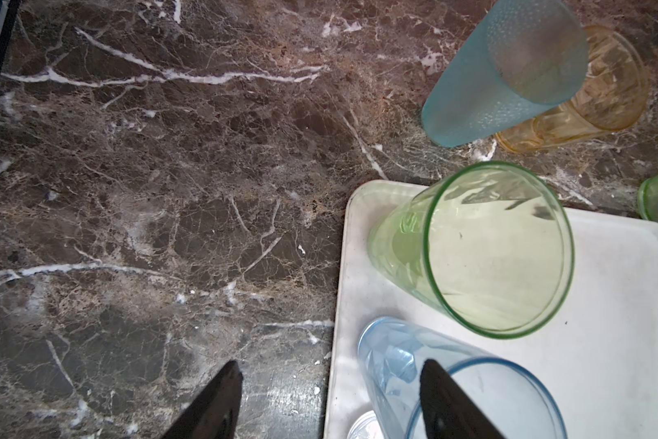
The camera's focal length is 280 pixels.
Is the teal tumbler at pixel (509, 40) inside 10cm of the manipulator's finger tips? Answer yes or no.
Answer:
No
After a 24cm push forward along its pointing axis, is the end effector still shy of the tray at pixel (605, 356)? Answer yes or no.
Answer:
No
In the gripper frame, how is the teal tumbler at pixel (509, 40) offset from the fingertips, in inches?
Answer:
Shift 4.9in right, 4.1in up and 6.0in forward.
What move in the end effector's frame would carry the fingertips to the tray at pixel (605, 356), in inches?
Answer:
Shift 11.8in right, 6.7in down and 5.4in forward.
